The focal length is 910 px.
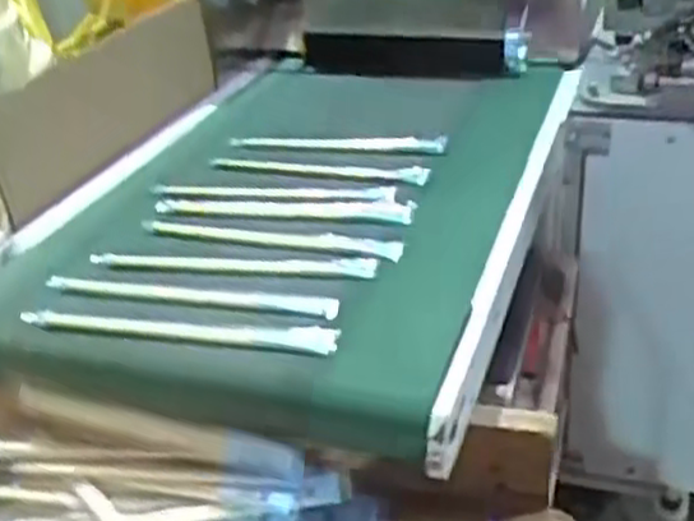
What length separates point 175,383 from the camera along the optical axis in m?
0.616

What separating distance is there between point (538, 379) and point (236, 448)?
0.382 m

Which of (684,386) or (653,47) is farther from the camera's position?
(684,386)

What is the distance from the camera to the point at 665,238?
1.004 metres

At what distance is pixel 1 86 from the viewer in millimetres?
1660

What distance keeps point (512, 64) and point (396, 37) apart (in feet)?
0.488

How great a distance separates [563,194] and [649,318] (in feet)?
0.639

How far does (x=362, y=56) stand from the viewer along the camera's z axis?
112.0 centimetres

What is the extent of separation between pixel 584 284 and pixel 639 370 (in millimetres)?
138

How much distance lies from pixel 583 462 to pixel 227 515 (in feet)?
2.379

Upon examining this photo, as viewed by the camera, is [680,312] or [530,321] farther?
[680,312]

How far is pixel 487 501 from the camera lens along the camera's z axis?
0.641m

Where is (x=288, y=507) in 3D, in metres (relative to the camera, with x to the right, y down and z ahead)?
(-0.037, 0.157, 0.579)

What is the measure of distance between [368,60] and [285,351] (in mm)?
600

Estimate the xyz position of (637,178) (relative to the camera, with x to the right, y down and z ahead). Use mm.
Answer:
(307, -87, 973)

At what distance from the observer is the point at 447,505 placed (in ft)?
2.110

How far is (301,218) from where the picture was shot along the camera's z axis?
78.9cm

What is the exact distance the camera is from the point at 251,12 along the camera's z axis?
3.883ft

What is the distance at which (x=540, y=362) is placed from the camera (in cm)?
87.3

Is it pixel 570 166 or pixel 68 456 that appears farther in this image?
pixel 570 166

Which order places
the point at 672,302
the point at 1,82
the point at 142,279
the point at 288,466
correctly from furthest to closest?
the point at 1,82, the point at 672,302, the point at 142,279, the point at 288,466

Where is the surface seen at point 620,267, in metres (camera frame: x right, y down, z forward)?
(0.305, 0.008, 1.023)

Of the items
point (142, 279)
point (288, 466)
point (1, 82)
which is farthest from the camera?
point (1, 82)
